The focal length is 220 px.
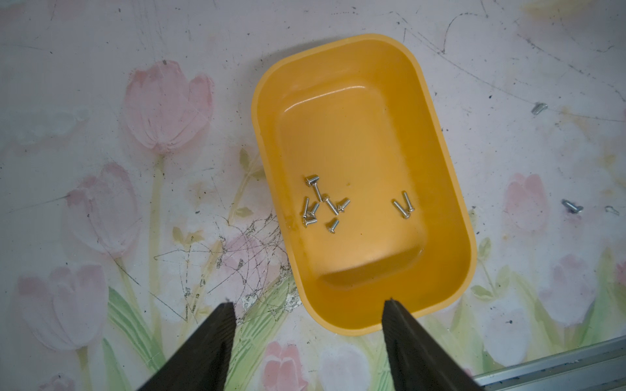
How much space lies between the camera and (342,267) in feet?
0.831

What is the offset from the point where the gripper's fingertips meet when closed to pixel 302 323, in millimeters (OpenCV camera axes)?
(-8, 92, 158)

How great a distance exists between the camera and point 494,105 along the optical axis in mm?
268

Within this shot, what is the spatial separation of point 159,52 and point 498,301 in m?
0.493

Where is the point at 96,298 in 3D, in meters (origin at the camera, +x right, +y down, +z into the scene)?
(-0.247, 0.116, 0.254)

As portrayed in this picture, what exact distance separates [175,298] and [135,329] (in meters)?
0.056

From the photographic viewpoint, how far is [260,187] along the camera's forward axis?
26.2cm

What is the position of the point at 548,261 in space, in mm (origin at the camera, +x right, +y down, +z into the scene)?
(282, 78, 258)

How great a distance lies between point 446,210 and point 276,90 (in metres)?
0.203

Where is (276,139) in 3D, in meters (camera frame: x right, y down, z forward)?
(-0.038, -0.057, 0.259)

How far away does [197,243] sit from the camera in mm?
258

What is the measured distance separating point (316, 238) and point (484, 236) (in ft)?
0.652

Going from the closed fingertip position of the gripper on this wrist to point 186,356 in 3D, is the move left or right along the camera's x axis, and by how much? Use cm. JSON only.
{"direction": "left", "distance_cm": 3.7}

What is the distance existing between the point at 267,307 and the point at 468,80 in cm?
35.1

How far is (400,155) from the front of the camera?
259mm

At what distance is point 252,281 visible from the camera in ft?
0.838

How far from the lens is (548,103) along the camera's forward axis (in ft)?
0.881

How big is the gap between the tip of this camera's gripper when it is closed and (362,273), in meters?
0.173

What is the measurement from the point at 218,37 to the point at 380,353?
402mm

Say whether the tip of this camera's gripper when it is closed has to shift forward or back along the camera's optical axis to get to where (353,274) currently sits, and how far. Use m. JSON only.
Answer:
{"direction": "forward", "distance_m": 0.157}

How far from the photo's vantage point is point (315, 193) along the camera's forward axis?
258 mm

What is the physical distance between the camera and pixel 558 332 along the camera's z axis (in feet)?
0.832
